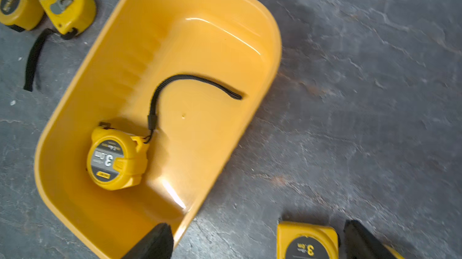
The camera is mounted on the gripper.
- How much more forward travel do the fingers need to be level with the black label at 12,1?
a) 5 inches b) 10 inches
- b
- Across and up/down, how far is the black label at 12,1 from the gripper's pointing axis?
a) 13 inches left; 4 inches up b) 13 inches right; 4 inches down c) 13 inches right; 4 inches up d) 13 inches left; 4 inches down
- a
